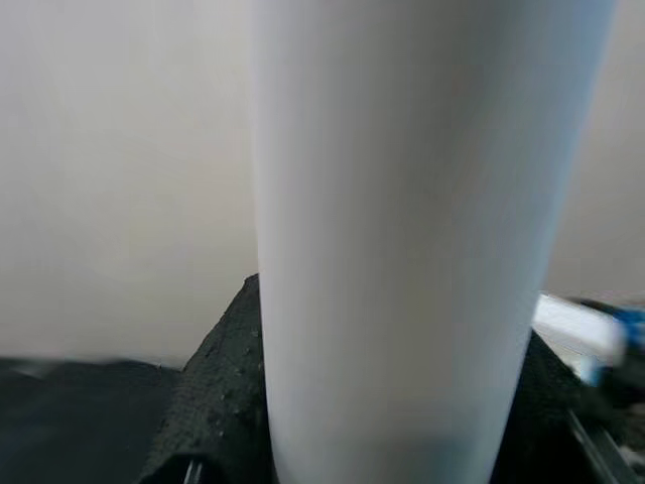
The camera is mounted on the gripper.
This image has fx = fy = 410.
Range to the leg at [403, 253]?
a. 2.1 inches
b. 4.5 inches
a

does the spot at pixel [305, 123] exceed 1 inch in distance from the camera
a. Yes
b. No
a

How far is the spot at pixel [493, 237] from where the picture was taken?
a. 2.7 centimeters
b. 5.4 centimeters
b

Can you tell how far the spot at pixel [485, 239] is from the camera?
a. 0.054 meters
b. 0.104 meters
a

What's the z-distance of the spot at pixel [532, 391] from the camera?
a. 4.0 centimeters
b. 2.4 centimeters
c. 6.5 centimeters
c

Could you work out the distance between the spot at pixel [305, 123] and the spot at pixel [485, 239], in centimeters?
2.8 centimeters

